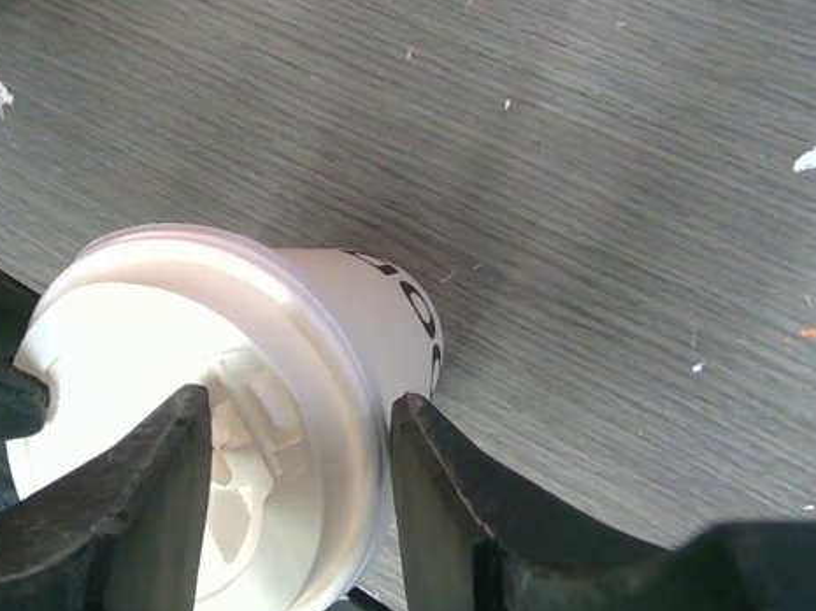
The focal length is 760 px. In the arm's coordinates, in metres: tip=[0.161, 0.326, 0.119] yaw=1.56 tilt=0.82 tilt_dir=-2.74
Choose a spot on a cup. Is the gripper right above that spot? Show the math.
Cup: at (300, 330)
Where the gripper would land: (300, 410)
Offset right in the picture ≈ 0.003 m
Offset up in the picture ≈ 0.017 m
Picture right, in the arm's axes = (cos(yaw), sin(yaw)) = (cos(1.56), sin(1.56)) = (0.011, 1.000)
Picture up, in the arm's axes = (-sin(yaw), cos(yaw)) = (-1.000, 0.011)
Move = offset right × picture right + offset up × picture up = 0.003 × (0.011, 1.000) + 0.017 × (-1.000, 0.011) = (-0.017, 0.003) m
Goal = tip + move = (0.161, 0.326) + (-0.017, 0.003) = (0.144, 0.329) m
Distance to move = √((-0.017)² + 0.003²) = 0.017 m
Lined up (within 0.02 m)? 0.017 < 0.02, so yes
